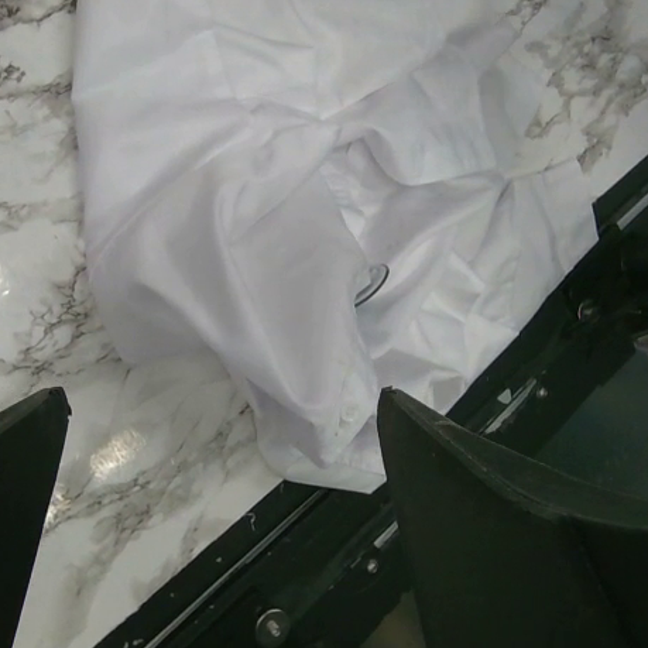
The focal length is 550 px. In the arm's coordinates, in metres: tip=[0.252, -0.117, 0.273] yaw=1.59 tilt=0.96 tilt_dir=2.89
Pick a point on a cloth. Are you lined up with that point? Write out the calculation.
Cloth: at (285, 140)
Spot straight below the gripper: (104, 370)
Gap right in the picture ≈ 0.105 m
Gap up in the picture ≈ 0.150 m
Picture right, in the arm's axes = (cos(yaw), sin(yaw)) = (cos(1.59), sin(1.59)) = (-0.019, 1.000)
Picture up, in the arm's axes = (-sin(yaw), cos(yaw)) = (-1.000, -0.019)
Move = gap right · picture right + gap up · picture up = 0.105 · (-0.019, 1.000) + 0.150 · (-1.000, -0.019) = (-0.152, 0.102) m
Goal = tip + move = (0.252, -0.117) + (-0.152, 0.102) = (0.100, -0.015) m
Distance to move = √((-0.152)² + 0.102²) = 0.183 m
Lined up (within 0.02 m)? 0.183 ≥ 0.02, so no
